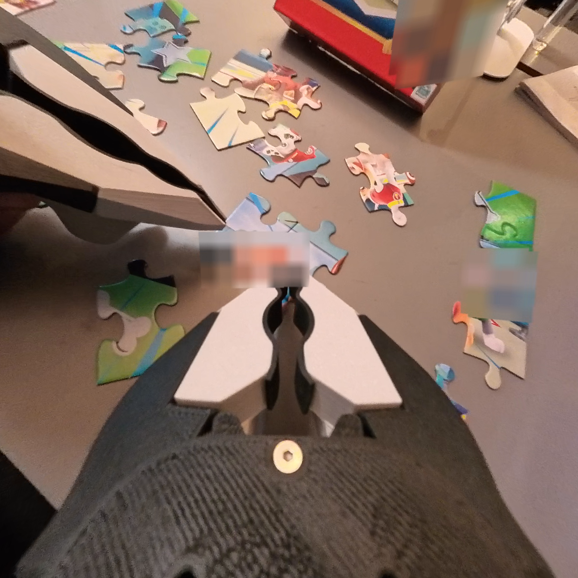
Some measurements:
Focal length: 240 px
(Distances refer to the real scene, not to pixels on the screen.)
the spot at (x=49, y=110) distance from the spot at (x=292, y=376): 168 millimeters.
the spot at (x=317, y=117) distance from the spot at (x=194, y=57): 132 millimeters.
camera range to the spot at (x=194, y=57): 233 millimeters.
